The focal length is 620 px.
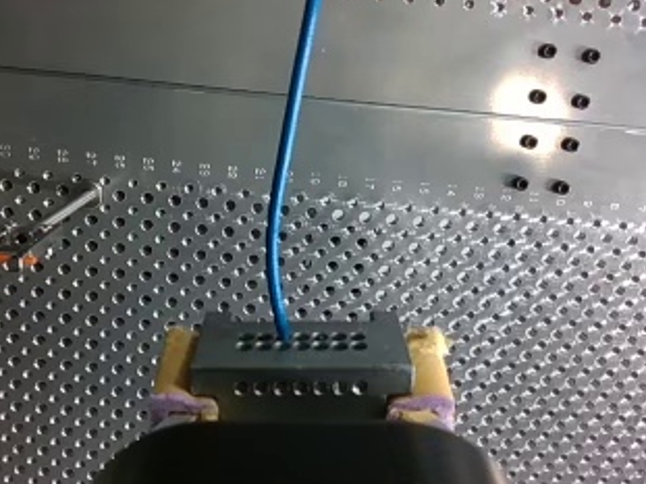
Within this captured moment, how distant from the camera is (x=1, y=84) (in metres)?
0.421

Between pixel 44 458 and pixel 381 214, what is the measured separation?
33.9 cm

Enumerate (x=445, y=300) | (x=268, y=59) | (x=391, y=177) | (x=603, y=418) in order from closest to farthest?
(x=268, y=59), (x=391, y=177), (x=445, y=300), (x=603, y=418)

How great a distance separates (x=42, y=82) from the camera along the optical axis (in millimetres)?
423

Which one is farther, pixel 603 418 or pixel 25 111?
pixel 603 418

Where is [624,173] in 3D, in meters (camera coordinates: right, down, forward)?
(0.216, -0.049, 0.463)

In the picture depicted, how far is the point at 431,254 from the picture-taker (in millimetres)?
473

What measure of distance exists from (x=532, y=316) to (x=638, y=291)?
8.1 centimetres

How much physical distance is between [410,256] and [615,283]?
159mm

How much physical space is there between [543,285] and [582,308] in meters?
0.036

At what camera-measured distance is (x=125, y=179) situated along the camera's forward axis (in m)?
0.444

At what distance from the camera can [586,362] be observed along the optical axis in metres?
0.505

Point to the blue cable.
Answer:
(279, 200)

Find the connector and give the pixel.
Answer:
(300,354)

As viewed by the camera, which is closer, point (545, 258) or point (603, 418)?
point (545, 258)

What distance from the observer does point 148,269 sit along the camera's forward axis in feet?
1.521

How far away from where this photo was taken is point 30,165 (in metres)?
0.437

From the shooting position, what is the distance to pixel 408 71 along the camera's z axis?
43.5 cm

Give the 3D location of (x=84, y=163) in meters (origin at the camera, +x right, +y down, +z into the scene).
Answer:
(-0.169, -0.056, 0.439)
